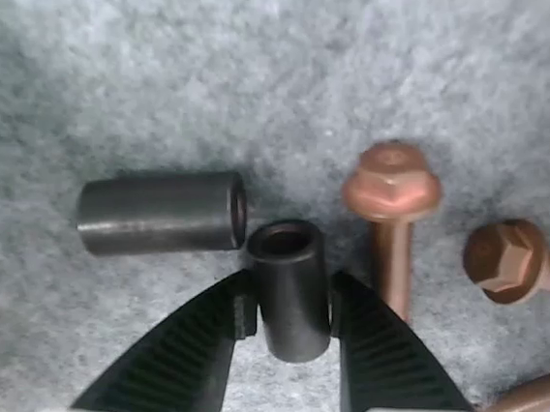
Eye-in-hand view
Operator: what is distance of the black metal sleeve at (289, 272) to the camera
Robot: 9.3 centimeters
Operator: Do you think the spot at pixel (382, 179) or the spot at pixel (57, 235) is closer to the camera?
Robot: The spot at pixel (382, 179)
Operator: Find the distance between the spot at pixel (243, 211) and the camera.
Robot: 10.2 centimeters
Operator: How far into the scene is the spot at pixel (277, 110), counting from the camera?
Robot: 9.6 centimeters
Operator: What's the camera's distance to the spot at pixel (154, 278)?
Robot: 12.3 centimeters
